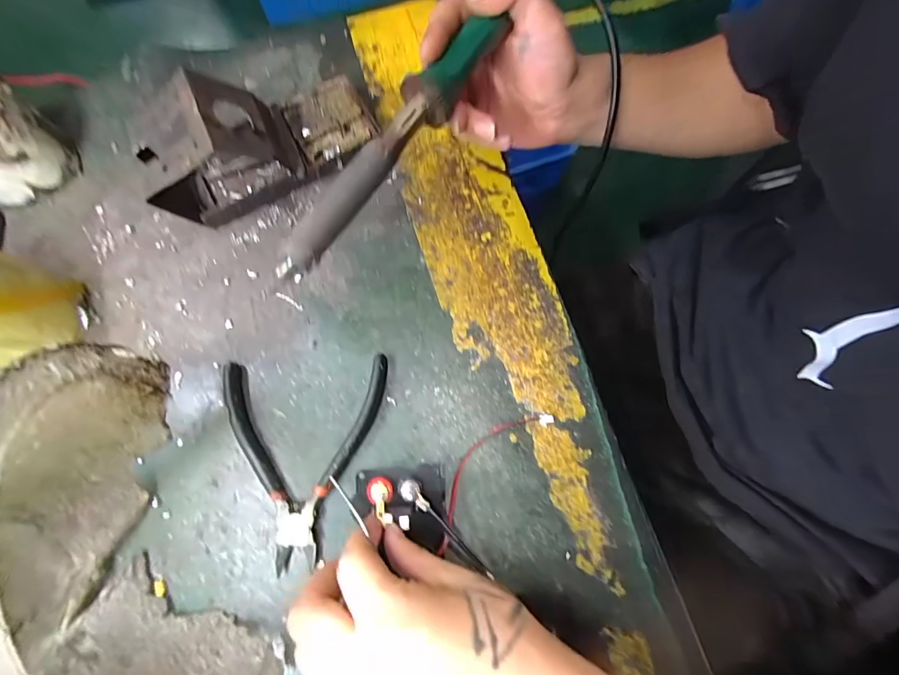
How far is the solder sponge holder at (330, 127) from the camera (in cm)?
36.3
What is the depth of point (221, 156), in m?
0.288
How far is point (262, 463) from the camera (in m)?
0.286
